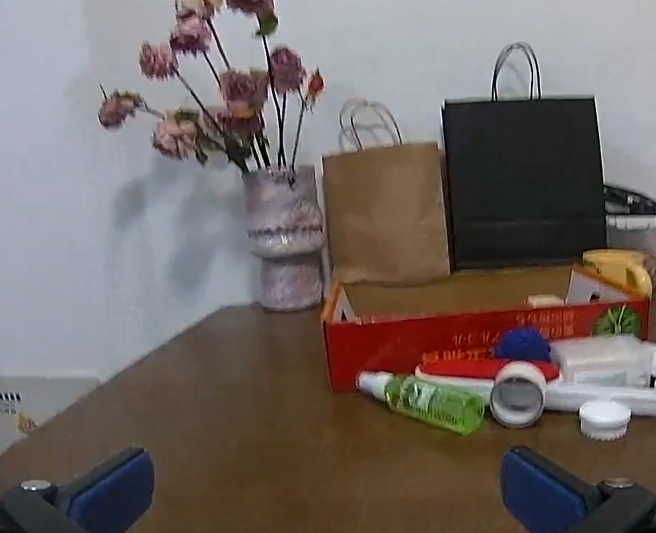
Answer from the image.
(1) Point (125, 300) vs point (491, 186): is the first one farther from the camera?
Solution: Yes
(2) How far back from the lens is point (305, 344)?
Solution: 69.7 cm
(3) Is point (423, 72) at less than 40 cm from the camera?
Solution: No
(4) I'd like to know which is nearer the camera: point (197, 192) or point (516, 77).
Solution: Point (516, 77)
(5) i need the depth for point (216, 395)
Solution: 54.0 cm
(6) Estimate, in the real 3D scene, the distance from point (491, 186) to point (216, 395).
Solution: 54.0 cm
